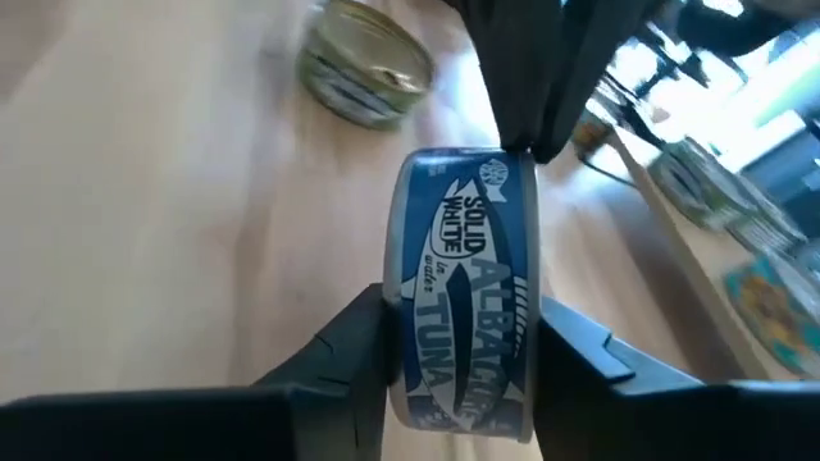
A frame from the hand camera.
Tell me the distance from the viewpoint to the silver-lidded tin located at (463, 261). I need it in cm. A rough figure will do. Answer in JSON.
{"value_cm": 9}
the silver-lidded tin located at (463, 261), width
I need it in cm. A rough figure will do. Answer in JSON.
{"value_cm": 3}
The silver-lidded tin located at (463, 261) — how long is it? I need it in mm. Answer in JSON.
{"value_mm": 66}
